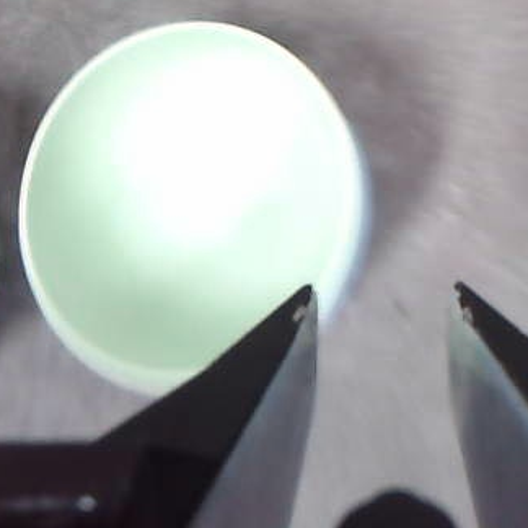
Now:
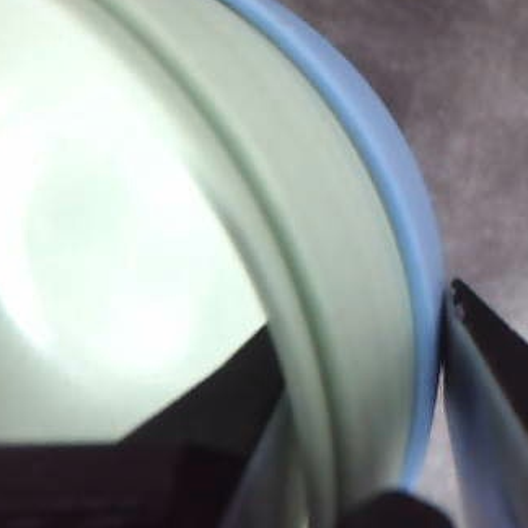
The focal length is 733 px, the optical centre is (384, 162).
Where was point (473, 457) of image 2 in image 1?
on the gripper
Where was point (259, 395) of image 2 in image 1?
on the gripper
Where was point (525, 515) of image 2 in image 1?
on the gripper
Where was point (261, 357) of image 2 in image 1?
on the gripper
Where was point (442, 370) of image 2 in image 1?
on the gripper
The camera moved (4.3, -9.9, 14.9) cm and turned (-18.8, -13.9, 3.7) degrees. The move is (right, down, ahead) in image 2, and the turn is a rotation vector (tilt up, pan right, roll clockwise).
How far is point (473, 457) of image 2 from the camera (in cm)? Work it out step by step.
In image 1: it moves with the camera, so can't triangulate
Estimated depth ≈ 10.5 cm
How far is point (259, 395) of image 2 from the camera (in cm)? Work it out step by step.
In image 1: it moves with the camera, so can't triangulate
Estimated depth ≈ 9.0 cm
